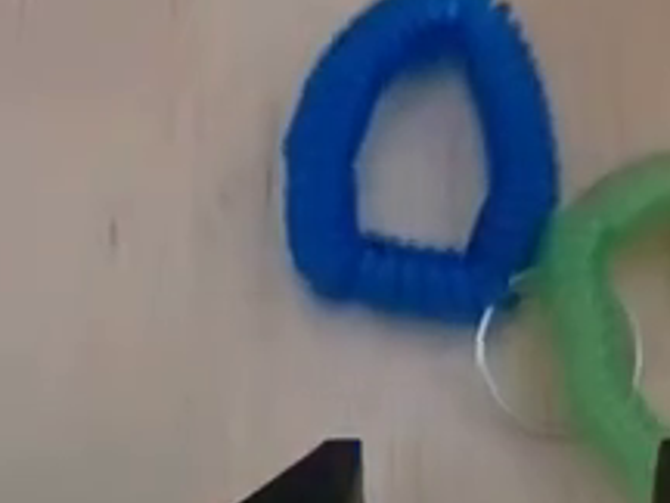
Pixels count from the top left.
Estimate depth: the spot at (507, 163). (Unit: cm) Answer: 14.4 centimeters
Range to the spot at (618, 355)? (Unit: cm) Answer: 13.5 centimeters
I need to know: is the spot at (23, 333) over 30 centimeters from the camera? True or false? Answer: false
I need the actual distance from the spot at (609, 128) to the spot at (23, 333), not the on-screen one. (Unit: cm) Answer: 9.1 centimeters
Is the spot at (504, 76) less than 30 centimeters away from where the picture was taken? True or false? Answer: true
What's the range from the camera to the spot at (234, 277)? (Unit: cm) Answer: 14.6 centimeters
The spot at (609, 128) — depth? (Unit: cm) Answer: 15.2 centimeters
